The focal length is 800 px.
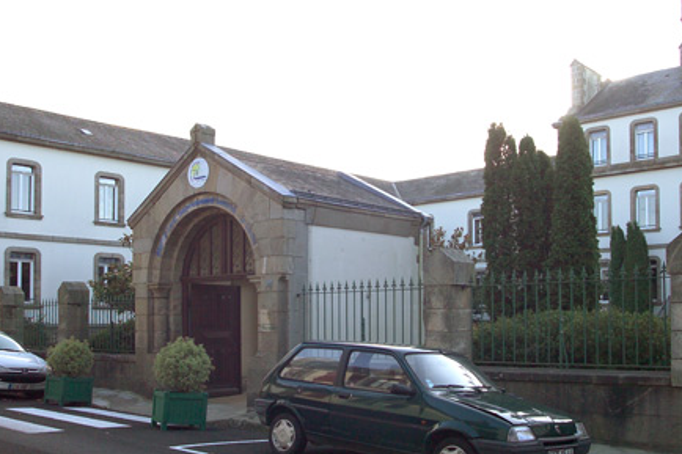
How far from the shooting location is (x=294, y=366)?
1024 cm

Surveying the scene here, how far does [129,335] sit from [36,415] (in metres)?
4.84

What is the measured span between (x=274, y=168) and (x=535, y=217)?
9859mm

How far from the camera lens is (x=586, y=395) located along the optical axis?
417 inches

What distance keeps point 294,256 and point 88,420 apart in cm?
434

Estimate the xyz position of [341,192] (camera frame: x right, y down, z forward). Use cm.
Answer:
(2, -72, 1667)

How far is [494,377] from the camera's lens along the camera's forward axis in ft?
37.0

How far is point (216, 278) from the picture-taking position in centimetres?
1643

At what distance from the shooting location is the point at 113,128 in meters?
36.6

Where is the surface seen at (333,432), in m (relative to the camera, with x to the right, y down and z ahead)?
(-0.08, 2.38, 9.34)

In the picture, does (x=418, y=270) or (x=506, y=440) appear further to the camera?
(x=418, y=270)

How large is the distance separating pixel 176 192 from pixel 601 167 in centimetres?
3061

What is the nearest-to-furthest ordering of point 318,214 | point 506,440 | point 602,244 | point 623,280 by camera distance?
1. point 506,440
2. point 623,280
3. point 318,214
4. point 602,244

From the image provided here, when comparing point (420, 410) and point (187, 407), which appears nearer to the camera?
point (420, 410)

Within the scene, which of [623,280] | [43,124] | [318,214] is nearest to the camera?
[623,280]

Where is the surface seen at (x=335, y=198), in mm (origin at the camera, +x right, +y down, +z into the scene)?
(-101, -542, 15414)

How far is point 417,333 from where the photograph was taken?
1576 cm

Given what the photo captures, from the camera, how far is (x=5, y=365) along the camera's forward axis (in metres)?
16.0

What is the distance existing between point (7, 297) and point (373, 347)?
15150 millimetres

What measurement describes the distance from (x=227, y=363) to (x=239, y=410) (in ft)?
9.99

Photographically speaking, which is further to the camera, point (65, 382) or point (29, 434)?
point (65, 382)

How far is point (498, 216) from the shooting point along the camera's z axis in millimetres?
23294

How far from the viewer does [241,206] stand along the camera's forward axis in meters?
15.1
